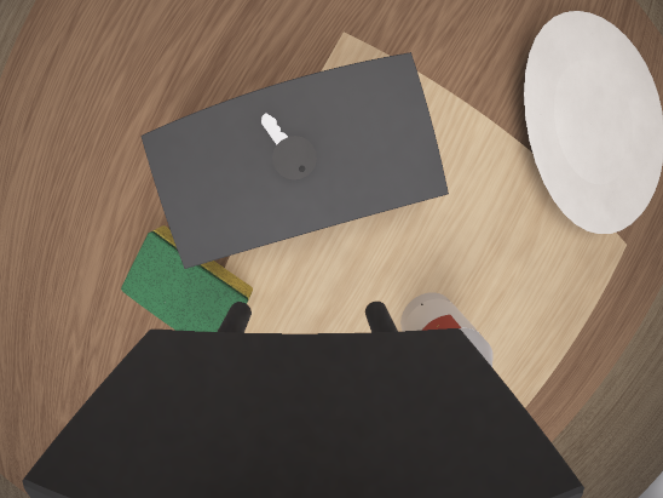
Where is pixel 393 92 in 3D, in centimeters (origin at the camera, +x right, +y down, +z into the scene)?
(3.9, -9.6, 19.5)

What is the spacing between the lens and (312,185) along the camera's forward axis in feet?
0.678

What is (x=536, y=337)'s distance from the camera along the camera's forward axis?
0.318 meters

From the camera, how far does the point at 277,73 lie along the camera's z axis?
24.6 cm

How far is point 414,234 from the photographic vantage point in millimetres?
282

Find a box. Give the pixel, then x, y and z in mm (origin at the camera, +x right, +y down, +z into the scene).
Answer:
(346, 181), at (9, -41, 207)

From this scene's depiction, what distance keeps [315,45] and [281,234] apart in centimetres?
15.7

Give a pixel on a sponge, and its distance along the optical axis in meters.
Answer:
[180,287], 0.252 meters

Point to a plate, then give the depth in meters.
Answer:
(593, 121), 0.259 meters

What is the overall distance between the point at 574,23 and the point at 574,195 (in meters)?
0.170

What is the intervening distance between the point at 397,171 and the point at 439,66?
0.123 meters

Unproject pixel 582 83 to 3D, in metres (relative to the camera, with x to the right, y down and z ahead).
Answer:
(0.250, -0.163, 0.249)

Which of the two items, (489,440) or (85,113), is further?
(85,113)

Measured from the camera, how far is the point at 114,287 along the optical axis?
282 millimetres

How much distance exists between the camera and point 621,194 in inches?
10.76

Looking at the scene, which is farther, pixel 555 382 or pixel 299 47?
pixel 555 382

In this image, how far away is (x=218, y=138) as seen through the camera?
0.196 meters

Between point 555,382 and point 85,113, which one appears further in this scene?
point 555,382

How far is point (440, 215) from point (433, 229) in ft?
0.045

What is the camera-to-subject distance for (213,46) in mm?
236
